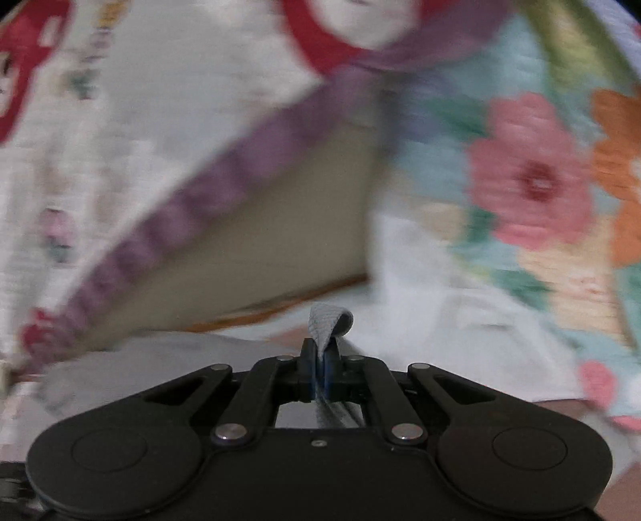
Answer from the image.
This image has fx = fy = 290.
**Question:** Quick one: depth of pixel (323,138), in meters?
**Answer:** About 0.229 m

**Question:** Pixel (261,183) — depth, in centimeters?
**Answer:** About 25.0 cm

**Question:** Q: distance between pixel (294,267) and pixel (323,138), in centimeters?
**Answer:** About 15.2 cm

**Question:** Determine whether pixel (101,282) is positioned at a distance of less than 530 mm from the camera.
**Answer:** Yes

